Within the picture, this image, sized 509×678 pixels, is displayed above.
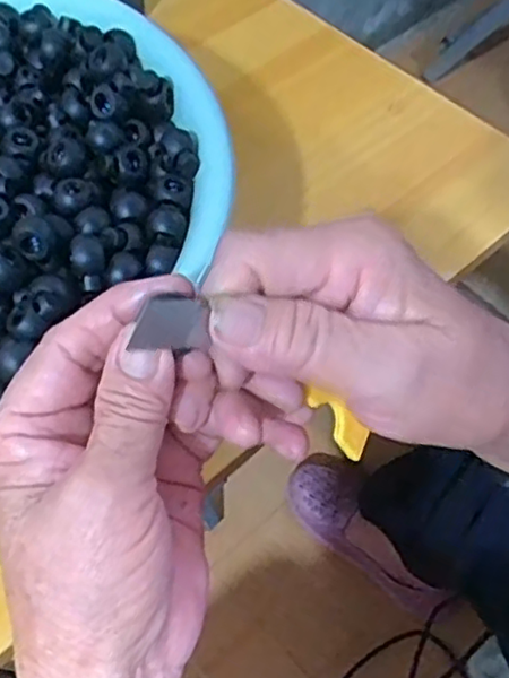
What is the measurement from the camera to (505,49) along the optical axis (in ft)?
3.548

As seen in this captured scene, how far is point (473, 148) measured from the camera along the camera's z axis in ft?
1.486

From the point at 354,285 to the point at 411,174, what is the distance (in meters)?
0.264

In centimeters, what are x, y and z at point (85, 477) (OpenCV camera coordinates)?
(-4.3, 3.5, 17.8)

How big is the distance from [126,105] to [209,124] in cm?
4.0

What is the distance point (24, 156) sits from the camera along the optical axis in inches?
12.67

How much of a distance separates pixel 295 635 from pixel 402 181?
49.9cm

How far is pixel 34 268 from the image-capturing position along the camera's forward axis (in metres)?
0.289

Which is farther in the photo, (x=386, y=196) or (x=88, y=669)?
(x=386, y=196)

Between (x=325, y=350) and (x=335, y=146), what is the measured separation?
284 mm

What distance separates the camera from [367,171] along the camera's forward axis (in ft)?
1.459

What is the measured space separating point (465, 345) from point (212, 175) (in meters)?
0.151

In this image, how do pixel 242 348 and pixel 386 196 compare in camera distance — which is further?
pixel 386 196

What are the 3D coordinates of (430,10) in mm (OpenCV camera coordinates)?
(240, -449, 1091)

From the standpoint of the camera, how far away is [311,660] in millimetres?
725

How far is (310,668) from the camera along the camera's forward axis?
72.0cm

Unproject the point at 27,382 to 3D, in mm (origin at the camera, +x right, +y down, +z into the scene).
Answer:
(-64, 13, 202)

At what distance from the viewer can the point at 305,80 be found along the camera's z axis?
1.536ft

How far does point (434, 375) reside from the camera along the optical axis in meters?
0.194

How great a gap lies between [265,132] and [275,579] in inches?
18.87
